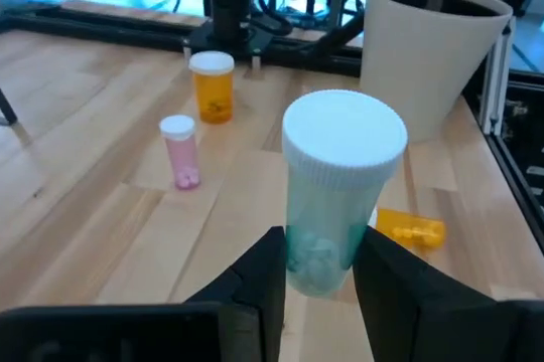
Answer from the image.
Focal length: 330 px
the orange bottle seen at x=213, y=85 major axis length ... 8 centimeters
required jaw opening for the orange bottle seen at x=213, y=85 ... 4 centimeters
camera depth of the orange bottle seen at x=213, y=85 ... 34 centimeters
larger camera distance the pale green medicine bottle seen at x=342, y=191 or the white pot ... The white pot
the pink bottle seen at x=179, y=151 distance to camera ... 26 centimeters
